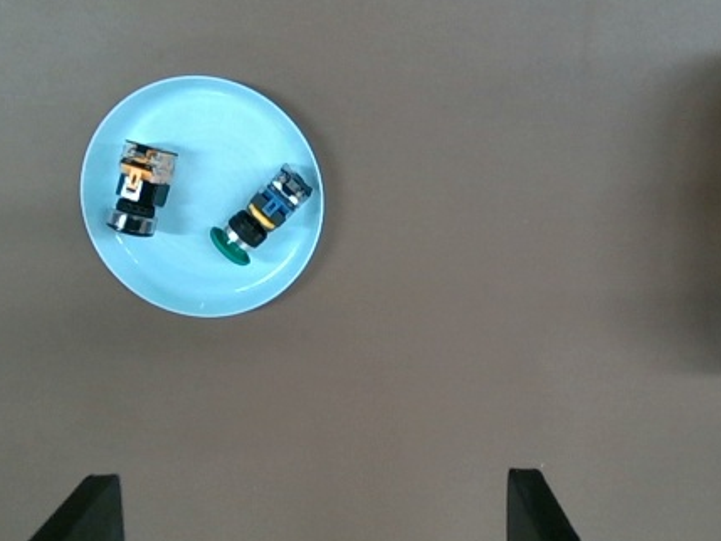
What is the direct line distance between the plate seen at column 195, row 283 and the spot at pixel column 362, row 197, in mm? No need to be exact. Somewhere around 150 millimeters.
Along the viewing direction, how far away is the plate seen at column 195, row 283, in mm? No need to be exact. It's 524 millimeters away.
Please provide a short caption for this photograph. Two small components rest on a plate, viewed from above a plain surface.
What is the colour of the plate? Light blue
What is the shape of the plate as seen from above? The plate is circular.
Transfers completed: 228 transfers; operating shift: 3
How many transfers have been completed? 228 transfers
